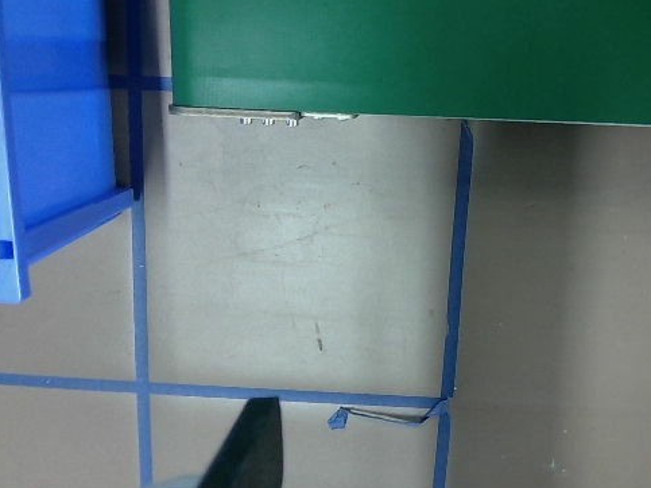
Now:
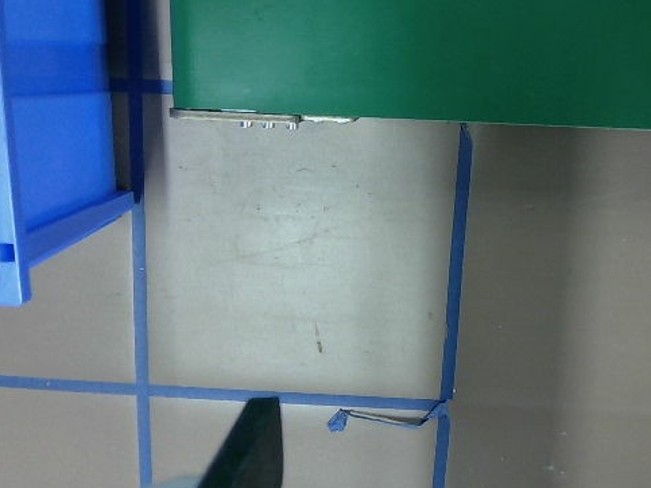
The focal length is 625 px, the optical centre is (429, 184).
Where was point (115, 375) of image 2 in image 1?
[115, 373]
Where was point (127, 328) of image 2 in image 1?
[127, 325]
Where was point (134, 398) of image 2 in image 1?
[134, 396]
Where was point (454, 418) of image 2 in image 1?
[455, 416]
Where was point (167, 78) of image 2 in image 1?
[167, 75]
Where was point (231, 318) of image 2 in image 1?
[231, 316]
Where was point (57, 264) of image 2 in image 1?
[56, 262]
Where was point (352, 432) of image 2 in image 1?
[352, 430]
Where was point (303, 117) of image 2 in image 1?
[304, 114]
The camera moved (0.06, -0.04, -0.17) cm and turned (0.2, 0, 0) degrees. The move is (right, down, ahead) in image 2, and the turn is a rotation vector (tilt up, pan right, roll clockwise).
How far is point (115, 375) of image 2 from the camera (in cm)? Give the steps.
Match in image 1: (115, 373)
Lens distortion: small
With the camera's turn undone = (115, 373) rotated by (-0.2, 0, 0) degrees = (115, 375)
Shift in x = 115 − 115 = 0 px, too small to triangulate
Depth by eye ≈ 49.1 cm
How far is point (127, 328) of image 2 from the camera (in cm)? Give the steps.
Match in image 1: (127, 325)
Lens distortion: small
With the camera's turn undone = (127, 325) rotated by (-0.2, 0, 0) degrees = (127, 327)
Shift in y = 327 − 328 = -1 px, too small to triangulate
Depth by eye ≈ 48.4 cm
